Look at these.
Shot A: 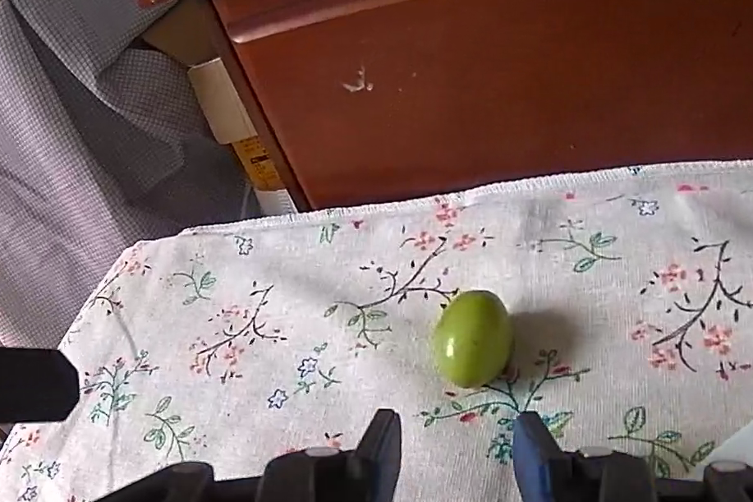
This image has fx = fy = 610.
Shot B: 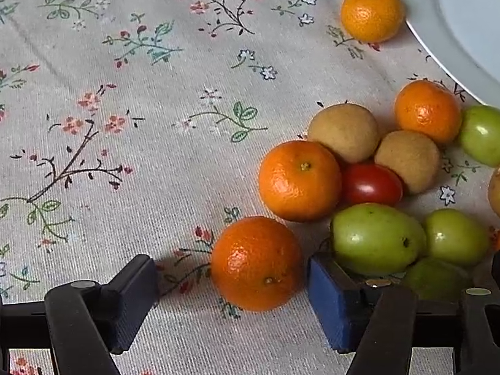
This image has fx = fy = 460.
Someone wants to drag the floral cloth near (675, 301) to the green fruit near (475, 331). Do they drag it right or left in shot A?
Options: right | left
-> left
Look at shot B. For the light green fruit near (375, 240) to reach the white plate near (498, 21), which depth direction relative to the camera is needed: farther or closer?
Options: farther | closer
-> farther
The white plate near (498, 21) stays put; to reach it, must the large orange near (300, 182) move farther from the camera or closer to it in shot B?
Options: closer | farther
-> farther
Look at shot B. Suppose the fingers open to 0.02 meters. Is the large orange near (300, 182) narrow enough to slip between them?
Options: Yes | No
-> No
